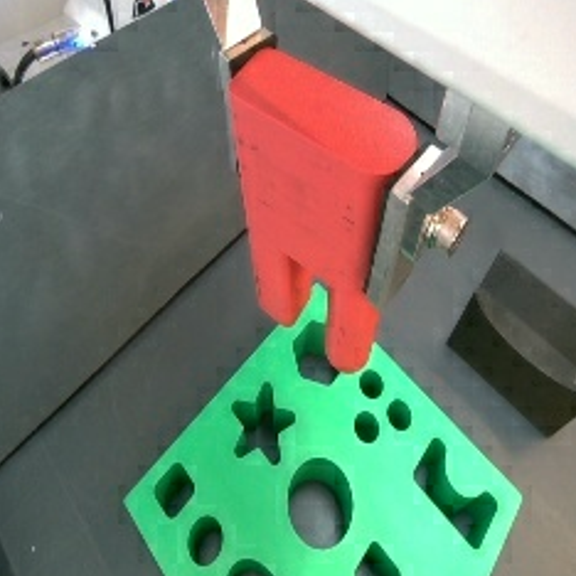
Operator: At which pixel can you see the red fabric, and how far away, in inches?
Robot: red fabric not visible
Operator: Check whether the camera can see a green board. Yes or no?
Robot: yes
